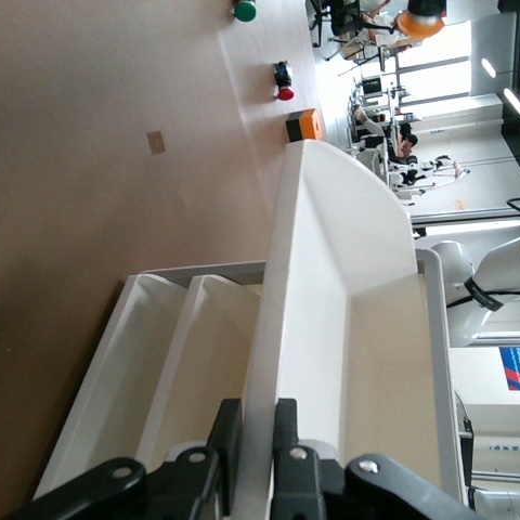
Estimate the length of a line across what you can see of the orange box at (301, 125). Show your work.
Real span ≈ 7.8 cm
Edge pixels: (288, 128), (320, 123)
Span in pixels = √((320 - 288)² + (128 - 123)²) = 32 px
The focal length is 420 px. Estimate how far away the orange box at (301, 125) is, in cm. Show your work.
Depth = focal length · real span / span in pixels = 420 · 7.8 / 32 = 102.4 cm
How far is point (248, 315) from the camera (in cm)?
37.9
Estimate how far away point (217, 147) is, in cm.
62.4
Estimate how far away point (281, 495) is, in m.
0.093
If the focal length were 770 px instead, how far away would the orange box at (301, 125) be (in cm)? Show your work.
Depth = focal length · real span / span in pixels = 770 · 7.8 / 32 = 187.7 cm
